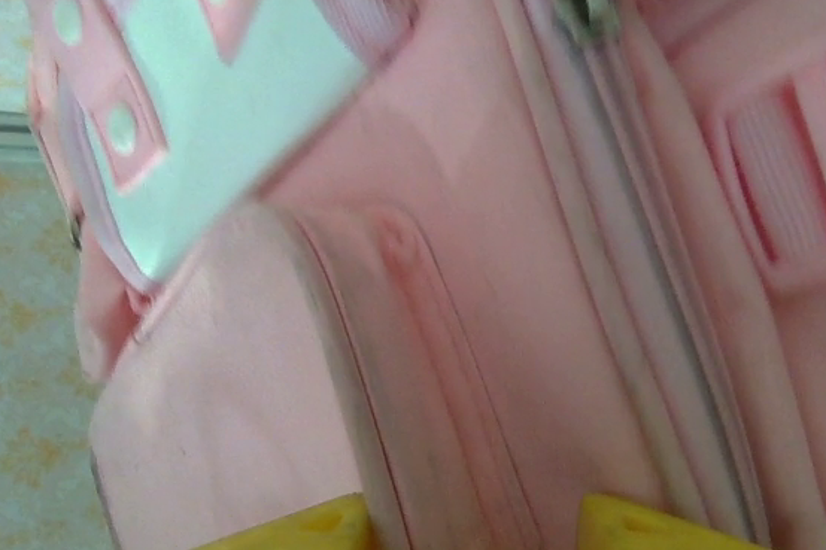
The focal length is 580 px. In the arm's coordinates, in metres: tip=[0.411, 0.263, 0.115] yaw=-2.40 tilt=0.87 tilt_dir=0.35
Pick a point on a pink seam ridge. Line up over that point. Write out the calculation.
Pink seam ridge: at (446, 443)
Going straight down, the gripper lands at: (484, 522)
Error right in the picture ≈ -0.009 m
Error up in the picture ≈ 0.011 m
Picture right, in the arm's axes = (cos(yaw), sin(yaw)) = (cos(-2.40), sin(-2.40)) = (-0.737, -0.675)
Picture up, in the arm's axes = (-sin(yaw), cos(yaw)) = (0.675, -0.737)
Move = error right × picture right + error up × picture up = -0.009 × (-0.737, -0.675) + 0.011 × (0.675, -0.737) = (0.014, -0.002) m
New position = tip + move = (0.411, 0.263) + (0.014, -0.002) = (0.425, 0.261) m
Distance to move = √(0.014² + (-0.002)²) = 0.014 m
Lined up already (within 0.02 m)? 0.014 < 0.02, so yes
